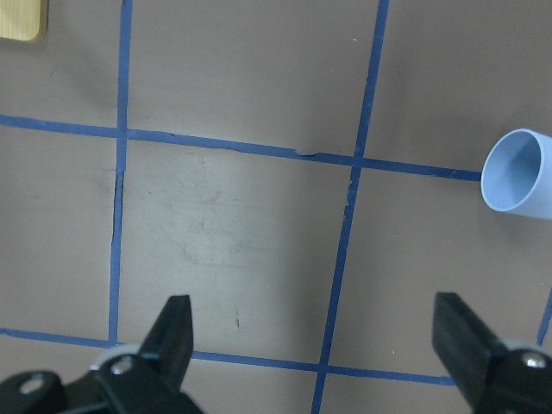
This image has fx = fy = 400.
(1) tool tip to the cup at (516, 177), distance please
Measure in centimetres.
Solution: 34.1
